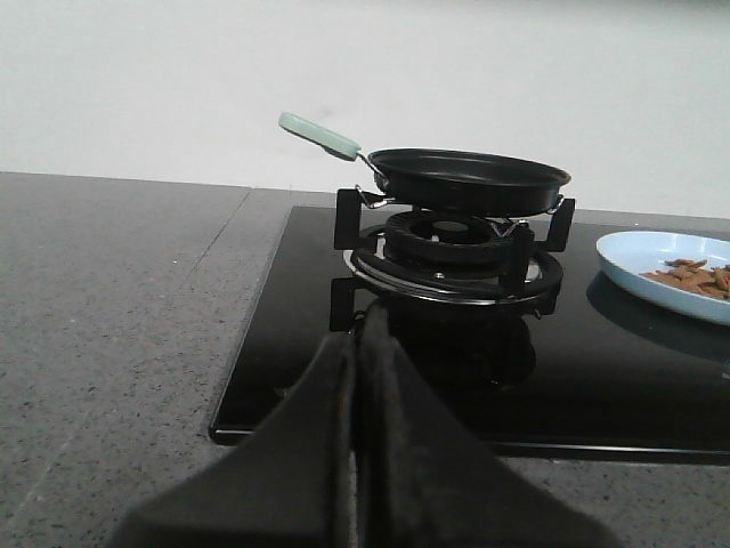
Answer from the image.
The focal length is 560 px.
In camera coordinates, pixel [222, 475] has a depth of 0.066 m.
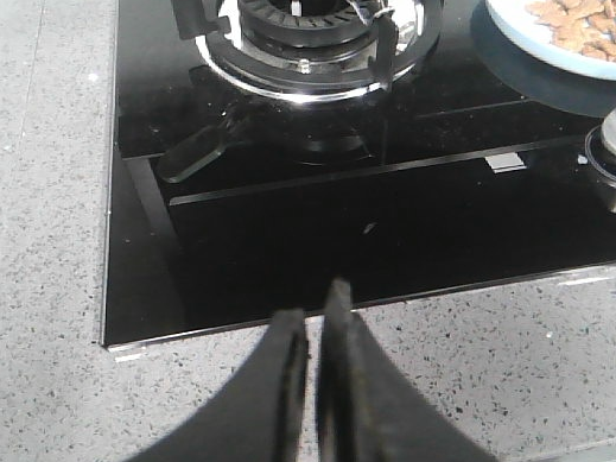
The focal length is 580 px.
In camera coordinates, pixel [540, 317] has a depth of 0.300 m.
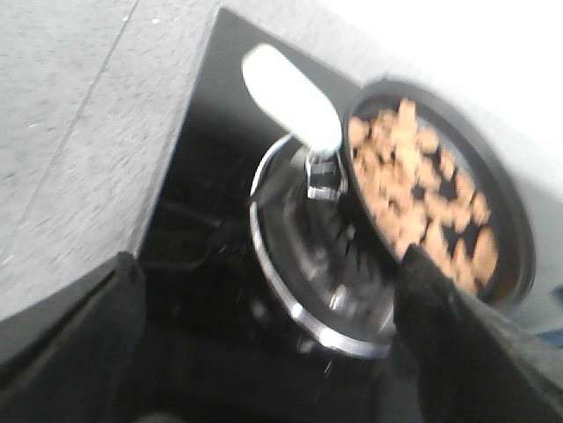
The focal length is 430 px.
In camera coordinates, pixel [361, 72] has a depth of 0.454 m.
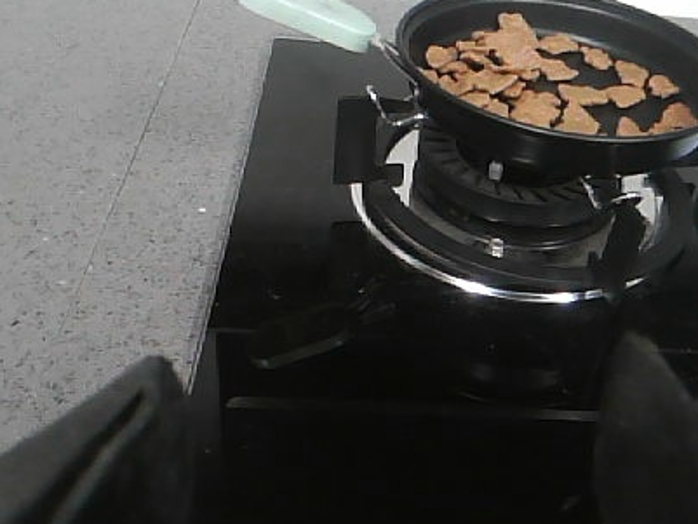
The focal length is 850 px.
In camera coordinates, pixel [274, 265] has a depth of 0.412 m.
